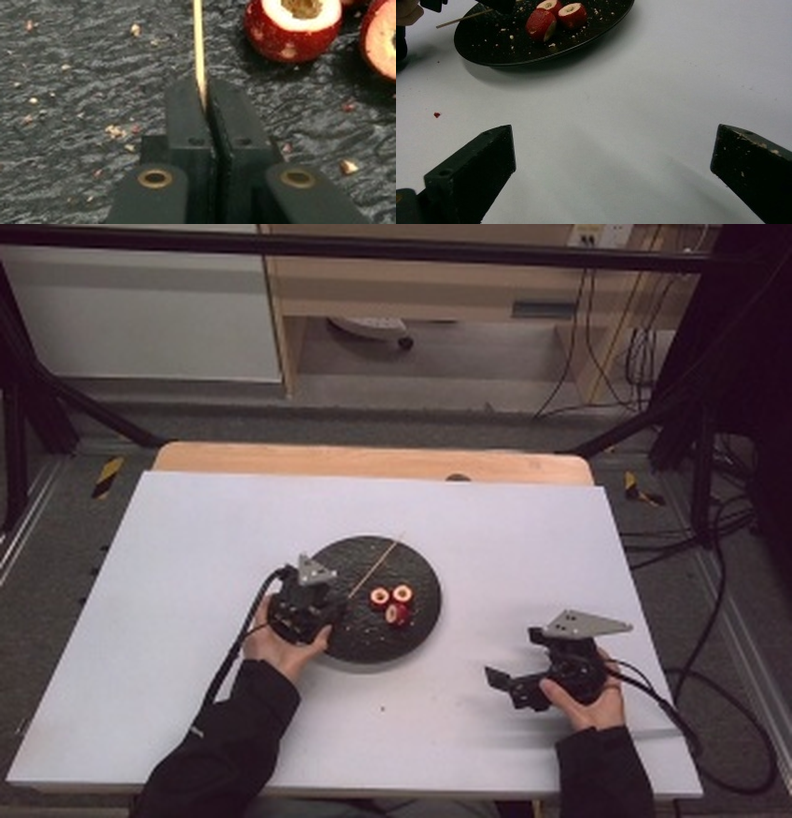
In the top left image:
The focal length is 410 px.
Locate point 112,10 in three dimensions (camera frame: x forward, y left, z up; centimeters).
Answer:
(13.8, 3.0, 3.5)

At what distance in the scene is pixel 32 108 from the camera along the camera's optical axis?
0.379ft

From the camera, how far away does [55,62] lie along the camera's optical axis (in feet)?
0.408

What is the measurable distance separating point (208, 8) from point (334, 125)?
58mm

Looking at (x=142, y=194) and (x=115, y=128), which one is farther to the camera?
(x=115, y=128)

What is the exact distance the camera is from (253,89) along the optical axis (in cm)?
13.4

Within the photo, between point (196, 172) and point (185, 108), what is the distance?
0.018 meters

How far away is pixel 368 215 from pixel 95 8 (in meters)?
0.106

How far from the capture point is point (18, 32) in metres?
0.124

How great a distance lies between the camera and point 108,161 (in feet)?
0.378

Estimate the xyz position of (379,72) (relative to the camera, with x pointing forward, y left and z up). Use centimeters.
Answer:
(13.3, -5.6, 1.3)

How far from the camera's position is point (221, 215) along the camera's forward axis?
8.3cm

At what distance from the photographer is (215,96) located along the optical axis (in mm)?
97

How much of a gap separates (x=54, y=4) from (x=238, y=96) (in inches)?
2.98

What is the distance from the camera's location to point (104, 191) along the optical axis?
0.110 metres

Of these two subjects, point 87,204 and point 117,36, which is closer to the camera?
point 87,204

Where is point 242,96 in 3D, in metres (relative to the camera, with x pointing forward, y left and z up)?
(0.097, -0.010, 0.004)

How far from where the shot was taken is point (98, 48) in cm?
13.1

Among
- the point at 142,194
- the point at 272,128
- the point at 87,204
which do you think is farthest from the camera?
the point at 272,128

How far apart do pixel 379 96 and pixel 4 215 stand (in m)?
0.118

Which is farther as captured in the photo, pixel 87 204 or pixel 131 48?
pixel 131 48

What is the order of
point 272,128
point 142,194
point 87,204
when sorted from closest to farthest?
point 142,194 → point 87,204 → point 272,128
